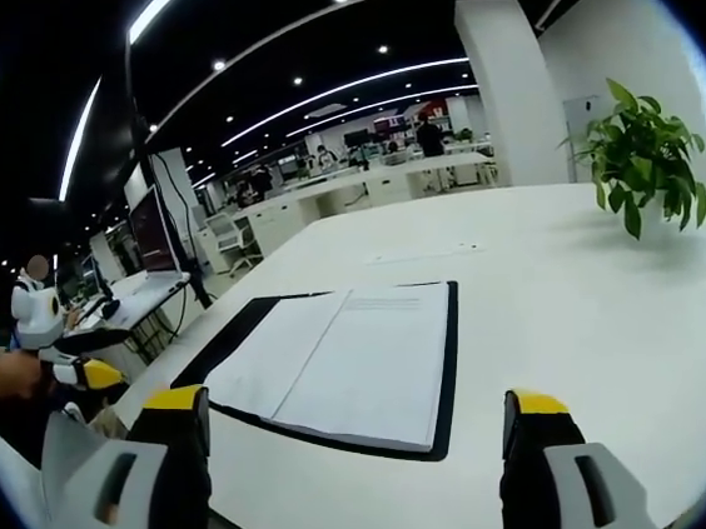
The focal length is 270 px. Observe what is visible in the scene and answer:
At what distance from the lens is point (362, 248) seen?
2.419 ft

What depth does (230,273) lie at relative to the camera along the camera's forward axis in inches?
130.65

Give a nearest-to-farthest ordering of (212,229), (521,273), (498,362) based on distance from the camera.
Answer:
(498,362) → (521,273) → (212,229)

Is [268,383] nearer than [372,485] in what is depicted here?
No

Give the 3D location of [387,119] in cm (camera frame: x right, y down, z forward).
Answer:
(67.9, -288.1, 464.6)

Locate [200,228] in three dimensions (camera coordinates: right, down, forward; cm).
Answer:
(-221.5, -55.9, 339.1)

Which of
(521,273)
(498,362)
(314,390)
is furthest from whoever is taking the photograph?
(521,273)

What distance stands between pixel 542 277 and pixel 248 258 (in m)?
3.402

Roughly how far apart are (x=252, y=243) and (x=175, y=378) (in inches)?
120.85

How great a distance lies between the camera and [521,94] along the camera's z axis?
1.809m

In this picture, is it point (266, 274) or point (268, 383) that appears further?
point (266, 274)

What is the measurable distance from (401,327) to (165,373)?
1.623ft

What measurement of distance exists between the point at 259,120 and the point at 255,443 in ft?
19.641

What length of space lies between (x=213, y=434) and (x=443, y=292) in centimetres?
41.3

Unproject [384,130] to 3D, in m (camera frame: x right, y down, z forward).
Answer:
(0.631, -2.662, 4.747)

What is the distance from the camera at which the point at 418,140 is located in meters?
4.117

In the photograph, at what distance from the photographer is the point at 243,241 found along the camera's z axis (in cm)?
315.2

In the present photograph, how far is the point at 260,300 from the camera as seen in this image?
0.614 m

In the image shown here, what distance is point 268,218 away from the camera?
2.832 meters

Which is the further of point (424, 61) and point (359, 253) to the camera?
point (424, 61)

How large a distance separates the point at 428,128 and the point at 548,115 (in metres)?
2.403

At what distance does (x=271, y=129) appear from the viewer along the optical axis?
17.977ft

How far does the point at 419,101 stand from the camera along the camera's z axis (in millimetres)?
5597
